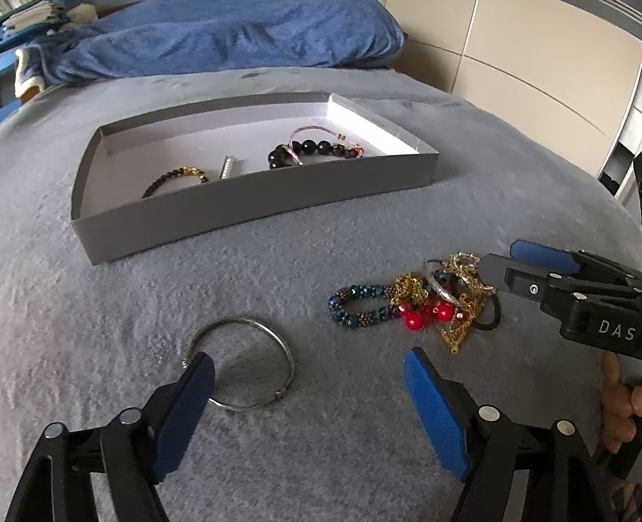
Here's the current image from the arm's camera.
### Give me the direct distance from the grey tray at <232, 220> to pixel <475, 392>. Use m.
0.171 m

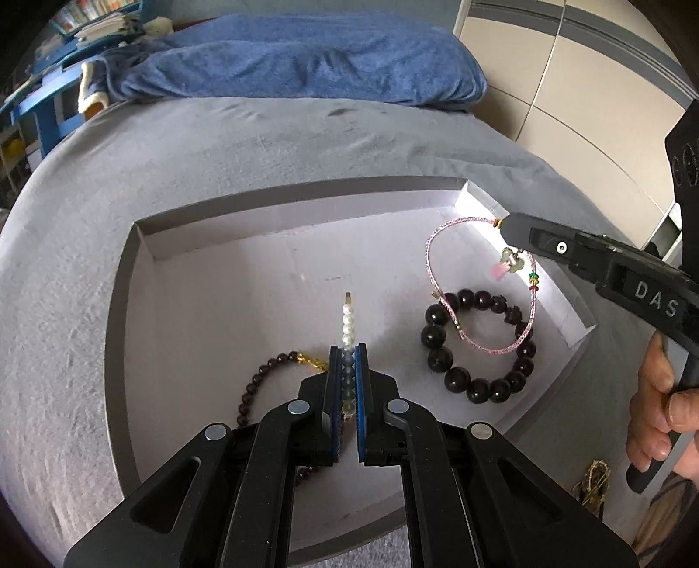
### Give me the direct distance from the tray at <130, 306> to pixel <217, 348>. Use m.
0.056 m

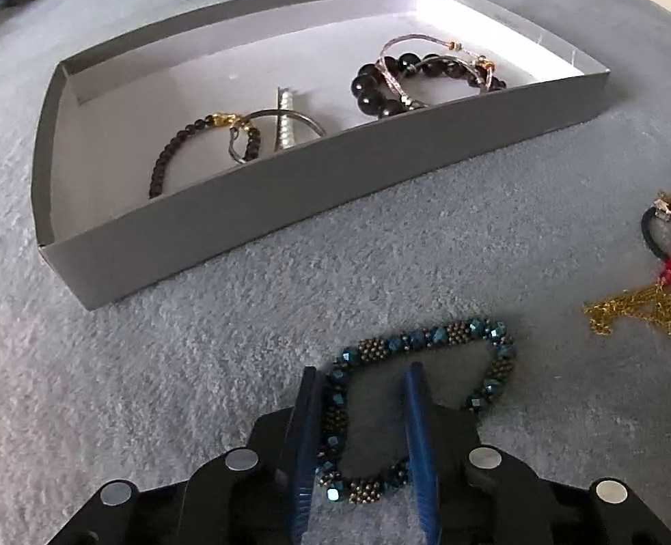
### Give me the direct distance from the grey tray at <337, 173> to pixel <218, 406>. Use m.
0.088 m

